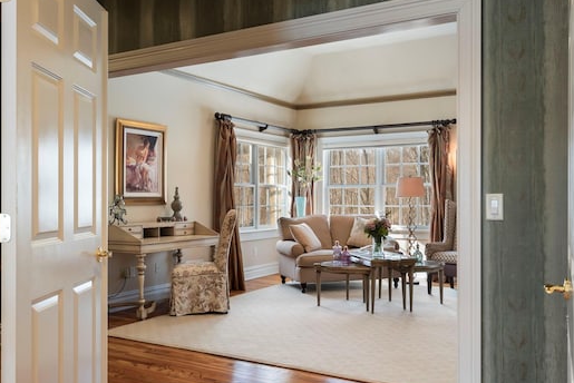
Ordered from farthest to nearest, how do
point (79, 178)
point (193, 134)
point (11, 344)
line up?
point (193, 134)
point (79, 178)
point (11, 344)

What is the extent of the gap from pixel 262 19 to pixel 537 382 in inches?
93.3

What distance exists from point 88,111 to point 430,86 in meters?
6.48

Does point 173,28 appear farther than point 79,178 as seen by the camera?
Yes

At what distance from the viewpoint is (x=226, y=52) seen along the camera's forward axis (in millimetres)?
3079

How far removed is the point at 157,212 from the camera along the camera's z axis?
607 cm

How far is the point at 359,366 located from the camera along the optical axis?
3.55 m

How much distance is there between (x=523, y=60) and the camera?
230cm

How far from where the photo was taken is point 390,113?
8064 millimetres

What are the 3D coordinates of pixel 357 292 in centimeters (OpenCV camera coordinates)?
(92, 133, 657)

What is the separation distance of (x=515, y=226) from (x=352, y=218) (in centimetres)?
520

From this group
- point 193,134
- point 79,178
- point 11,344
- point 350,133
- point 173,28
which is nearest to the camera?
point 11,344

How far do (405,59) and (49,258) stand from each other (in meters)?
6.86

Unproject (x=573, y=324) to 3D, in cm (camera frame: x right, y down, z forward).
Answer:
(60, 28, 104)

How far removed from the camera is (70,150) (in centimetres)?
186

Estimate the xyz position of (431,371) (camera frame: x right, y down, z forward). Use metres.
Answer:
(1.01, 1.26, 3.48)

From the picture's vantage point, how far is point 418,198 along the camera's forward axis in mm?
7956

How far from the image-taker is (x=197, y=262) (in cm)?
558

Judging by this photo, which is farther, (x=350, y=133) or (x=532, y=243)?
(x=350, y=133)

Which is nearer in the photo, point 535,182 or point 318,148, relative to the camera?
point 535,182

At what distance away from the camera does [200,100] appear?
22.3ft

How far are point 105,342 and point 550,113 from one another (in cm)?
221

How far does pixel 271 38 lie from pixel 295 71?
5.36 m
